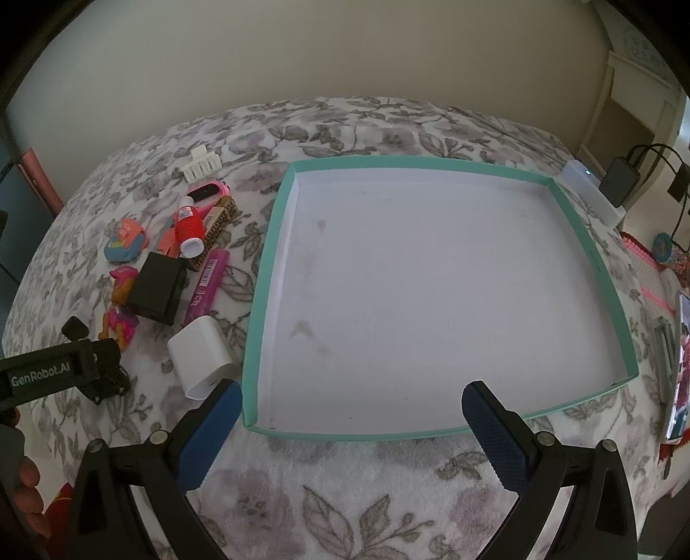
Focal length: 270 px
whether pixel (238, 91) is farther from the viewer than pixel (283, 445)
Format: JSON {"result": true}
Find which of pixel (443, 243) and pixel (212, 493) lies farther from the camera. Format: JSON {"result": "pixel (443, 243)"}
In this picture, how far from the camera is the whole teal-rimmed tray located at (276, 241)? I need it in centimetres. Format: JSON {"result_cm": 19.2}
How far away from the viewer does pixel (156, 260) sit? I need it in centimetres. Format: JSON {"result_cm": 17.8}
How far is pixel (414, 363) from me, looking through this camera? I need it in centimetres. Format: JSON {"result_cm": 16.2}
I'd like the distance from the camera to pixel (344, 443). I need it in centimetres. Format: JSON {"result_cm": 14.4}
